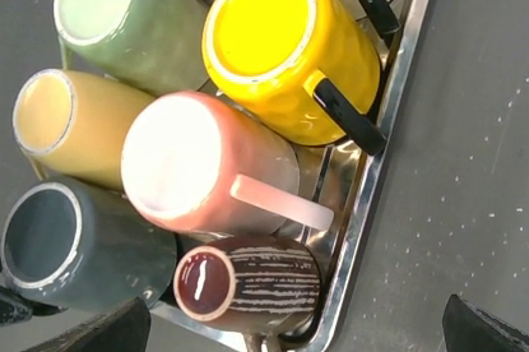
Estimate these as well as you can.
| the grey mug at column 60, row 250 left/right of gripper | left |
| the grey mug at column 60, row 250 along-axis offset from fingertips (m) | 0.116 |
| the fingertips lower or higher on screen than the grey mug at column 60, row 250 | lower |
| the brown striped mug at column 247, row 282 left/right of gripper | left |
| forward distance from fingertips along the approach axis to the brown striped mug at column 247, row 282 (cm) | 7.9 |
